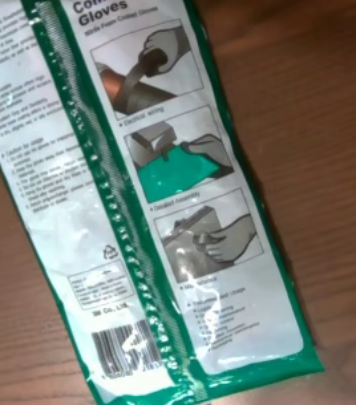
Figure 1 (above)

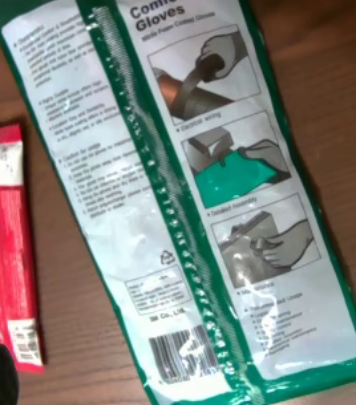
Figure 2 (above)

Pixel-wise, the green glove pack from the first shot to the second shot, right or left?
right
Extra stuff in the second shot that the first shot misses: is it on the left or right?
left
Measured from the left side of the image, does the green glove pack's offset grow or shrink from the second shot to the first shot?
shrink
